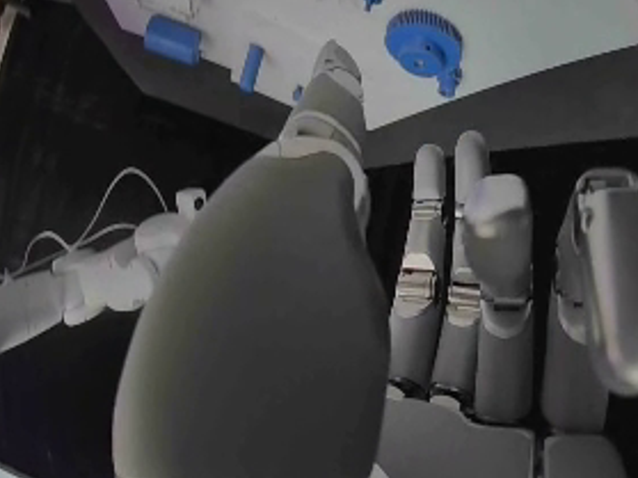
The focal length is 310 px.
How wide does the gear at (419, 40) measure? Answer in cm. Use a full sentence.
From the image, the width of the gear at (419, 40) is estimated at 5.7 centimetres.
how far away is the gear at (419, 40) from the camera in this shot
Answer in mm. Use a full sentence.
Relative to the camera, the gear at (419, 40) sits at a depth of 199 millimetres.
